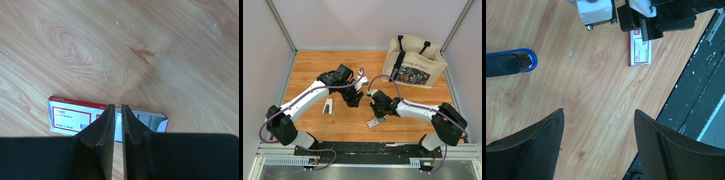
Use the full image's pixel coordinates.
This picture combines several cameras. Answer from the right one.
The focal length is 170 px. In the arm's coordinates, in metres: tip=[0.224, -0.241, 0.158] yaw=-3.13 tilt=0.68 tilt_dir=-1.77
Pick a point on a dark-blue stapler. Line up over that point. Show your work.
Dark-blue stapler: pixel (486, 65)
Where the gripper would land: (585, 83)
Offset right in the image ≈ -0.130 m
Offset up in the image ≈ 0.037 m
Image right, in the arm's axes = (cos(yaw), sin(yaw)) = (cos(-3.13), sin(-3.13)) = (-1.000, -0.012)
Image up, in the arm's axes = (-sin(yaw), cos(yaw)) = (0.012, -1.000)
Move = offset right × image right + offset up × image up = -0.130 × (-1.000, -0.012) + 0.037 × (0.012, -1.000) = (0.130, -0.035) m
Target = tip + move = (0.224, -0.241) + (0.130, -0.035) = (0.354, -0.276) m
Length of the move = √(0.130² + (-0.035)²) = 0.135 m
Already lined up (within 0.02 m)? 0.135 ≥ 0.02, so no
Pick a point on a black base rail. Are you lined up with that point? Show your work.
Black base rail: pixel (702, 87)
Where the gripper would land: (585, 83)
Offset right in the image ≈ 0.246 m
Offset up in the image ≈ -0.014 m
Image right, in the arm's axes = (cos(yaw), sin(yaw)) = (cos(-3.13), sin(-3.13)) = (-1.000, -0.012)
Image up, in the arm's axes = (-sin(yaw), cos(yaw)) = (0.012, -1.000)
Move = offset right × image right + offset up × image up = 0.246 × (-1.000, -0.012) + (-0.014) × (0.012, -1.000) = (-0.246, 0.011) m
Target = tip + move = (0.224, -0.241) + (-0.246, 0.011) = (-0.022, -0.230) m
Length of the move = √((-0.246)² + 0.011²) = 0.246 m
Lined up (within 0.02 m)? 0.246 ≥ 0.02, so no
